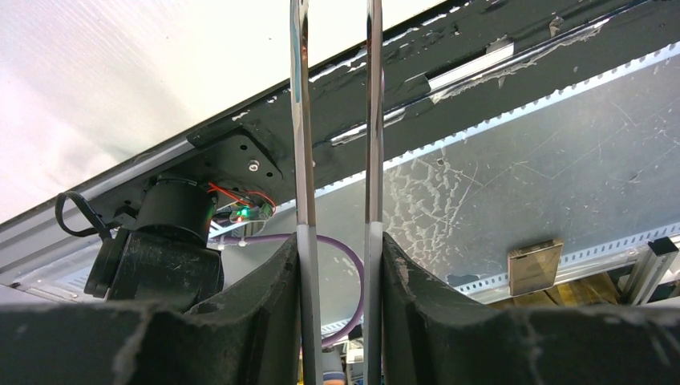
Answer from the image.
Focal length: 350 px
Please compare point <455, 62> and point <556, 185> and say which is nearer to the camera.
point <455, 62>

Depth reading at point <410, 113>, in cm? Roughly is fine.
31 centimetres

From this vantage point, how far off is point <607, 99>, in cm? Roughly is fine.
32 centimetres

Would point <657, 176> be more than 23 centimetres from the camera in this shot?
yes

